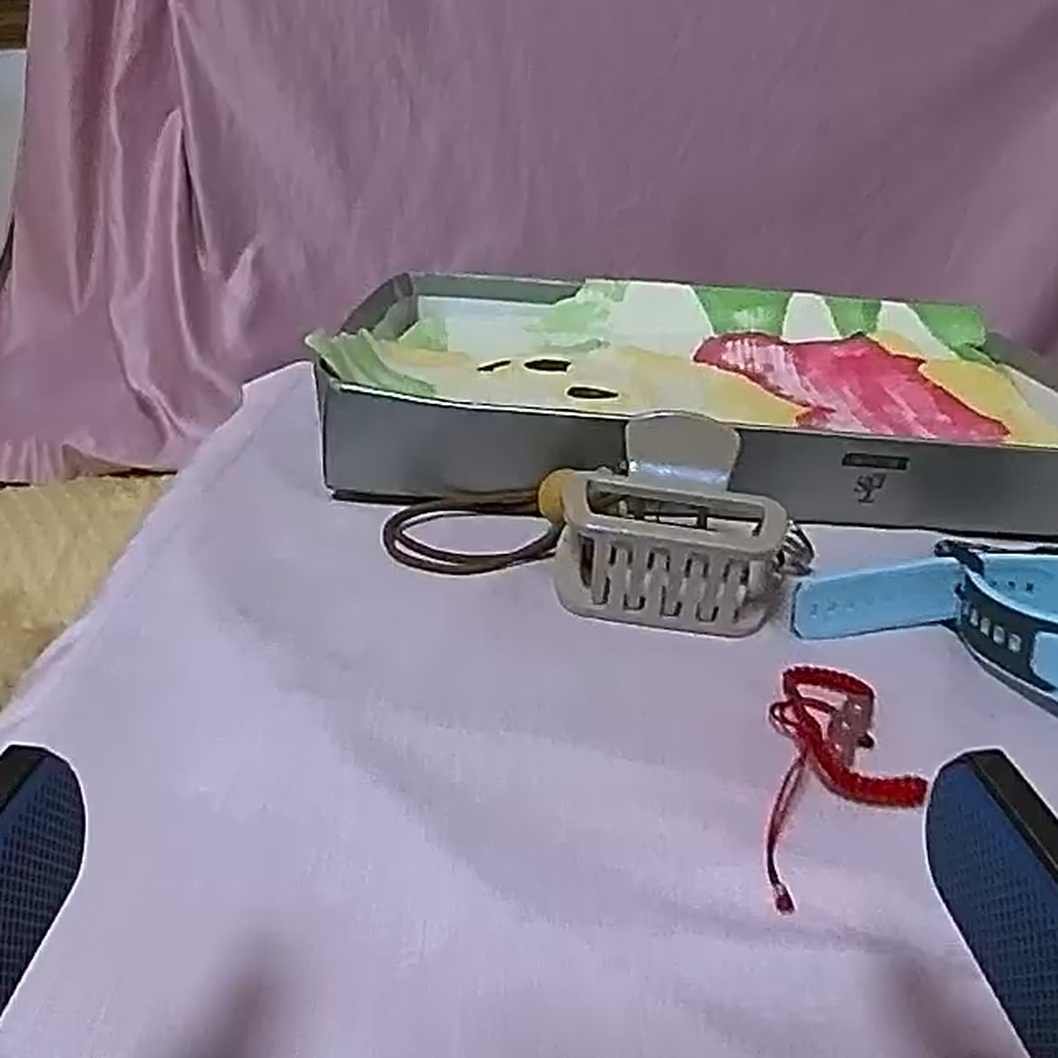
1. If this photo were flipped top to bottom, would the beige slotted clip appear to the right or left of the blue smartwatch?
left
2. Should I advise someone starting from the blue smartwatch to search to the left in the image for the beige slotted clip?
yes
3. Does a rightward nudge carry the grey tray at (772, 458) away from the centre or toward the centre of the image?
away from the centre
